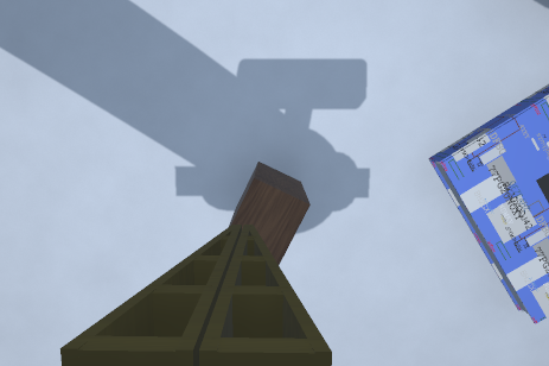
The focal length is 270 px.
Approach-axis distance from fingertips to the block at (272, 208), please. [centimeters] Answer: 3.9 centimeters.
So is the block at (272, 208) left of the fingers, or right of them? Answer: Right.
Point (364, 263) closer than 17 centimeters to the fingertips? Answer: Yes.
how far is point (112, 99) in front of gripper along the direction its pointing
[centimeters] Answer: 8.6 centimeters.
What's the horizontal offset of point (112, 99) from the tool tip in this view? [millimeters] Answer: Left: 97 millimeters.
